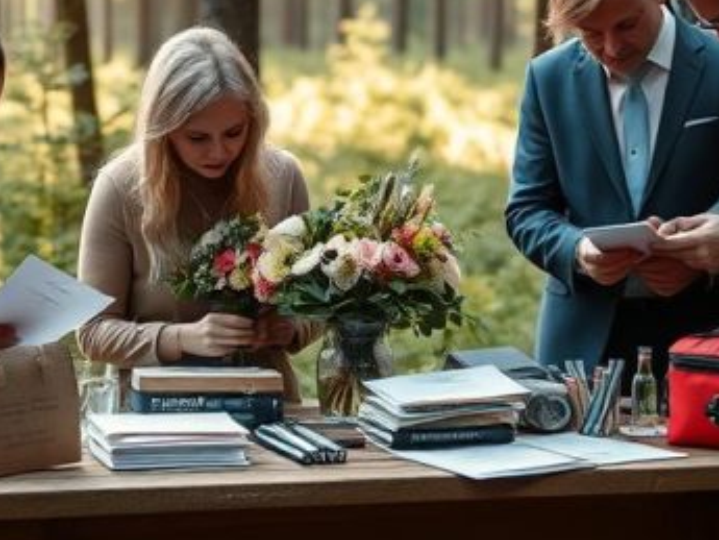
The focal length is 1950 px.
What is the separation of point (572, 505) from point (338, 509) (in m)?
0.53

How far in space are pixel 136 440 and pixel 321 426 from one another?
59 cm

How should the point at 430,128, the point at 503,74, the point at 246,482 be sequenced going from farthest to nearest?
the point at 503,74 > the point at 430,128 > the point at 246,482

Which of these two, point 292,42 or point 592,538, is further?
point 292,42

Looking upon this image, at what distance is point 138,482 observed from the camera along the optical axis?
3654mm

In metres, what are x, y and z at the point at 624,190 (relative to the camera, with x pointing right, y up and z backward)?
(0.66, 0.20, -4.88)

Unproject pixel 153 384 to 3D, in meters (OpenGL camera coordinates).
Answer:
(-0.44, -0.25, -4.18)

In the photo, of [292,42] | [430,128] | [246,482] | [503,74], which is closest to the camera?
[246,482]

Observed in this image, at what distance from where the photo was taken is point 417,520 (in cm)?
415

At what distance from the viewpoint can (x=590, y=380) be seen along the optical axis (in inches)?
178

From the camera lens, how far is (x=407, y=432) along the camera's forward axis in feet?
13.3

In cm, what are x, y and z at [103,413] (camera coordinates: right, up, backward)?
(-56, -32, -427)

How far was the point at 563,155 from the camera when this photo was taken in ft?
16.2

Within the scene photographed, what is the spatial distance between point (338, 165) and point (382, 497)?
16.5 metres

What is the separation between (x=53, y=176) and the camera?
41.6ft

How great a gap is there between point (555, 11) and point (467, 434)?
3.65ft

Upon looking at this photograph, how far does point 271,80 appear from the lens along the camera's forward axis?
101ft

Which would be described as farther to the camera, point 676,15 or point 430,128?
point 430,128

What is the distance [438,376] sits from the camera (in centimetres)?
428

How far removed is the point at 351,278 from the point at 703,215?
92cm

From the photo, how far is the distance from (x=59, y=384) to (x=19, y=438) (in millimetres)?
130

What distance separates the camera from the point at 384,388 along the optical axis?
4.14 metres

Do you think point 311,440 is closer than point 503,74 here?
Yes
